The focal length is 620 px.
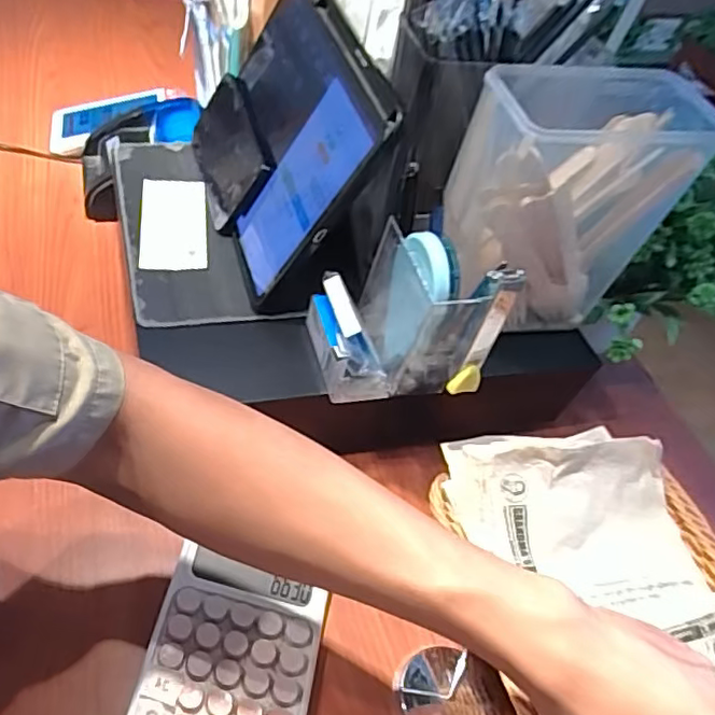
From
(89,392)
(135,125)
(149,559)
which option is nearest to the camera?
(89,392)

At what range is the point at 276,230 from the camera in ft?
1.78

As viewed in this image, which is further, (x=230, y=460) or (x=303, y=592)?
(x=303, y=592)

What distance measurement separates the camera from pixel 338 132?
46.1 centimetres

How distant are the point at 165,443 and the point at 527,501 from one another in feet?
0.90

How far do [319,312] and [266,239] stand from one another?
116mm

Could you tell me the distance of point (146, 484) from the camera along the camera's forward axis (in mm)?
277

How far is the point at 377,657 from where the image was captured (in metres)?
0.43

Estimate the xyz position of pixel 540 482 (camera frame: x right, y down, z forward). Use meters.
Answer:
(0.121, 0.091, 0.458)

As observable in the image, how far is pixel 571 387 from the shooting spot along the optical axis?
593mm

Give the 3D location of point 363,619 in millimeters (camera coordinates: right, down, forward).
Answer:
(1, 194, 443)

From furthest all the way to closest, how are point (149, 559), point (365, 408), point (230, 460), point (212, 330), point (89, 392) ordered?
point (365, 408), point (212, 330), point (149, 559), point (230, 460), point (89, 392)

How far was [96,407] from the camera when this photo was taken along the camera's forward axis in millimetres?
253

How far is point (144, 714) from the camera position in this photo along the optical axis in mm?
346

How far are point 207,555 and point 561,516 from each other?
0.824 feet

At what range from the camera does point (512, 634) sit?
287mm

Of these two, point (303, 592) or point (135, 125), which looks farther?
point (135, 125)

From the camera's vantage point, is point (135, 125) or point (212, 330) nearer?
point (212, 330)

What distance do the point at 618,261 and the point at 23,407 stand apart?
17.57 inches

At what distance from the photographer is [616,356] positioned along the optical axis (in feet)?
1.83

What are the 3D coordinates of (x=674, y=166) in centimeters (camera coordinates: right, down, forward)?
(19.6, -11.8, 46.5)

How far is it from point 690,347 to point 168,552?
200.7cm

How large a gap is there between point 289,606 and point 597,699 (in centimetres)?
20.4
